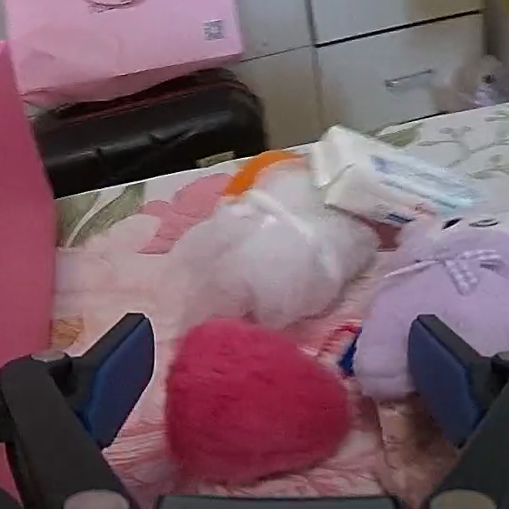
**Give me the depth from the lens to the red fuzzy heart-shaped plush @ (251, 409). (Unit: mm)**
roughly 180 mm

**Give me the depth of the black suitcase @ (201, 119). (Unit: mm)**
roughly 817 mm

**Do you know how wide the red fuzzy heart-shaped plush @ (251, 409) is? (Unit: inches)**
roughly 2.3 in

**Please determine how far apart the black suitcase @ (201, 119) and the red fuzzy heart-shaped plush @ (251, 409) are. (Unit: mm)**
roughly 661 mm

